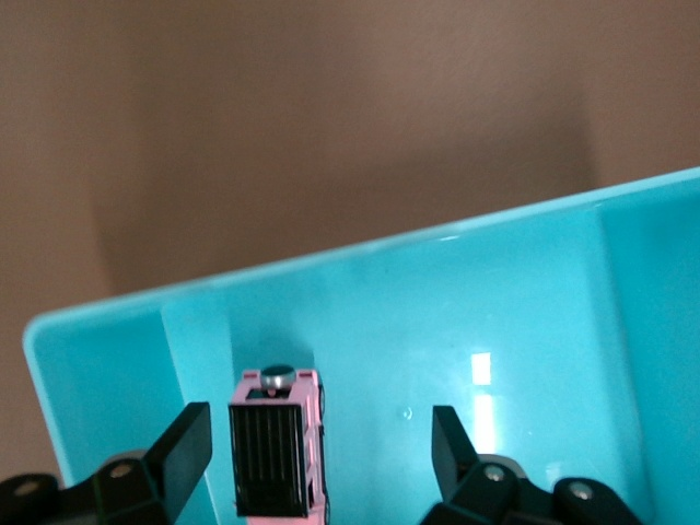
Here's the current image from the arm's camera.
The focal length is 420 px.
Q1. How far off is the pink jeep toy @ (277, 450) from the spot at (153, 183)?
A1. ~19.0 cm.

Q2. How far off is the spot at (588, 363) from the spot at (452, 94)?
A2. ~19.4 cm.

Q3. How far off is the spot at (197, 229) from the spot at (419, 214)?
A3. ~14.8 cm.

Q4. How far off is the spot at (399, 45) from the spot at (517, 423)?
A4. ~25.7 cm.

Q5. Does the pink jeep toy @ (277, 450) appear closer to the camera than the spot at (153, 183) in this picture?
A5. Yes.

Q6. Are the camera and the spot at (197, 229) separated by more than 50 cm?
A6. No.

